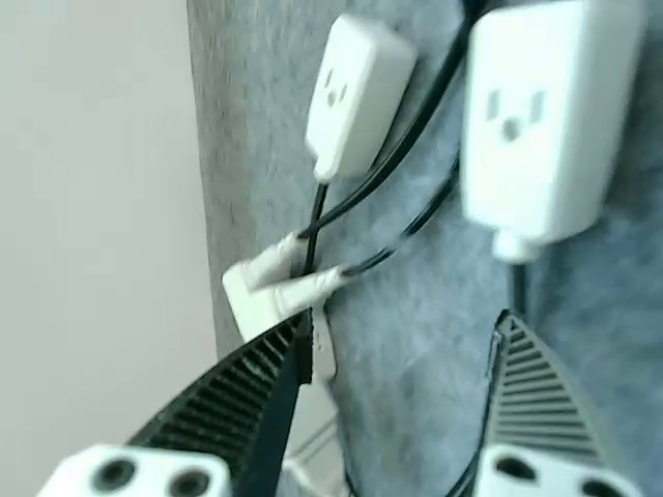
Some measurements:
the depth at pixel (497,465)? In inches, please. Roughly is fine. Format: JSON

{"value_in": 3}

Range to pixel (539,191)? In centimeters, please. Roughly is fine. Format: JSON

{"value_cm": 10}

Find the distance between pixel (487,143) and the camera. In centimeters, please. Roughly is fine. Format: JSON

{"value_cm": 11}

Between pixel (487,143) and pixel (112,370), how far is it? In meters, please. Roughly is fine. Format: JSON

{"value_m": 0.33}

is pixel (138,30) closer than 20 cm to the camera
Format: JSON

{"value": false}

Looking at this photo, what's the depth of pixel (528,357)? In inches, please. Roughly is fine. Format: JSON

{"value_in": 4}

